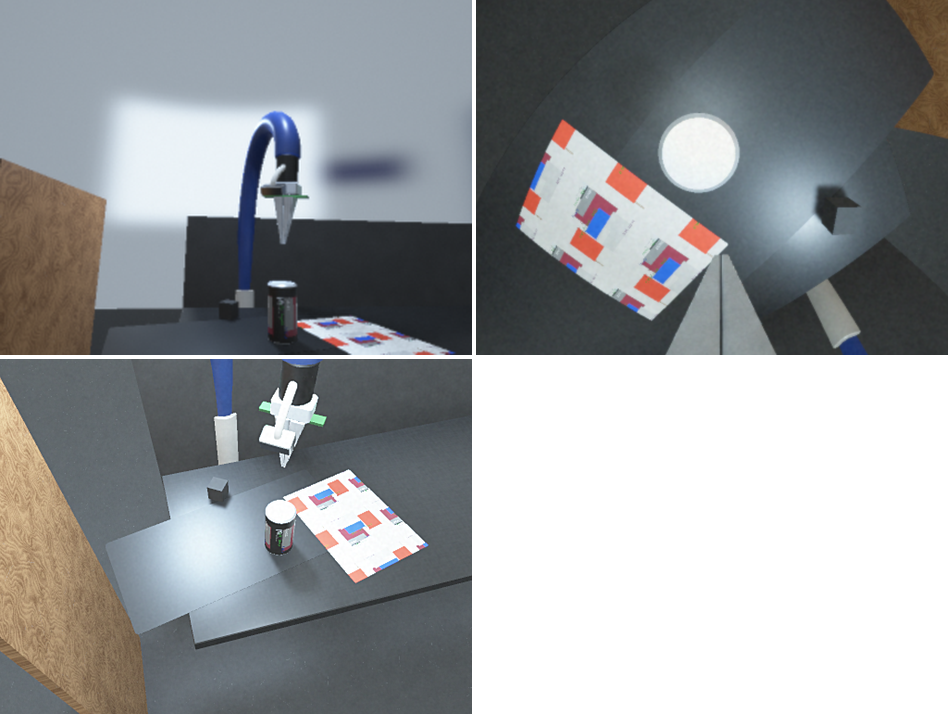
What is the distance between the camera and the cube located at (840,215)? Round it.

approx. 12 in

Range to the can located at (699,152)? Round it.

approx. 8 in

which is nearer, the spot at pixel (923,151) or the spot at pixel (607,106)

the spot at pixel (607,106)

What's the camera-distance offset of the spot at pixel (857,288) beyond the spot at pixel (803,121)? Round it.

approx. 8 in

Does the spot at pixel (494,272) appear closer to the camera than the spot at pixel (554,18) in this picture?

yes

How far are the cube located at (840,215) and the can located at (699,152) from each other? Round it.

approx. 9 in

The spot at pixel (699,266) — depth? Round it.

approx. 14 in

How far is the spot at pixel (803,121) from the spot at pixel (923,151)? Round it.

approx. 64 in

